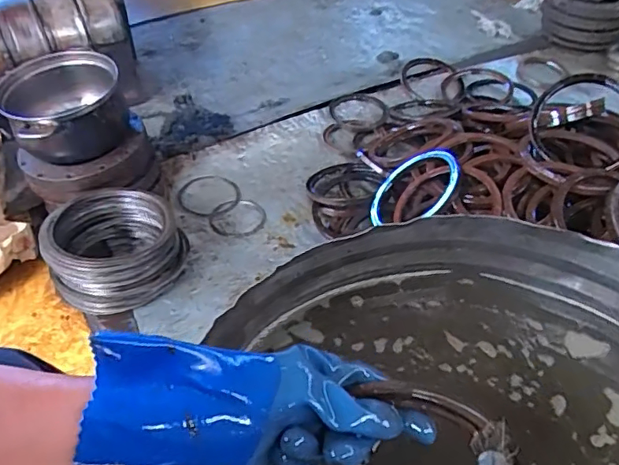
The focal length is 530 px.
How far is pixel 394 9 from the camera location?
82.26 inches

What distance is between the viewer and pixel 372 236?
1.879 feet

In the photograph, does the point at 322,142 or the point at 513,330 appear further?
the point at 322,142

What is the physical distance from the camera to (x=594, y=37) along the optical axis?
1.797 meters

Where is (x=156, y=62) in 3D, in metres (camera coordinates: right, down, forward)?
(-0.516, -0.571, 1.771)

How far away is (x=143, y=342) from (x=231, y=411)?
0.069m

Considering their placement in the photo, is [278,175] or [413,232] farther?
[278,175]

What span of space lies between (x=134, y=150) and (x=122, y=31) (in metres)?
0.592

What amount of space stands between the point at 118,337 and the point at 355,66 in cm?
155.7

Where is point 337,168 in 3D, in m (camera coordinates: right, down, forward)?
(0.064, -0.148, 1.213)

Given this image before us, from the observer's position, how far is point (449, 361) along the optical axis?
1.837 feet

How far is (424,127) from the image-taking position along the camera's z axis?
1243mm

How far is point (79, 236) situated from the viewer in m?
0.994

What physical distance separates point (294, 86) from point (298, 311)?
1177 mm

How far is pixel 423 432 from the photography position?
0.358 meters

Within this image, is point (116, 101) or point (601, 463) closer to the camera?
point (601, 463)

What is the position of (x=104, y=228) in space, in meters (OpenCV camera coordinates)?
(-0.402, -0.007, 1.030)

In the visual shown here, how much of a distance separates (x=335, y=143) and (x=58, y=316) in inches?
29.76

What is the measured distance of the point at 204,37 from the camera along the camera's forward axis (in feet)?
6.408

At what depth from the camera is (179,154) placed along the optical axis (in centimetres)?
124.2

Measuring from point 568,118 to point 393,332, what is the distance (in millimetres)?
739

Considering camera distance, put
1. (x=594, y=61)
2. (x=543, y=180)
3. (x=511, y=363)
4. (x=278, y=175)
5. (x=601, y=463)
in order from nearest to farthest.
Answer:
(x=601, y=463) → (x=511, y=363) → (x=543, y=180) → (x=278, y=175) → (x=594, y=61)

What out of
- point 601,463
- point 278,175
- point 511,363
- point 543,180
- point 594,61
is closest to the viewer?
point 601,463
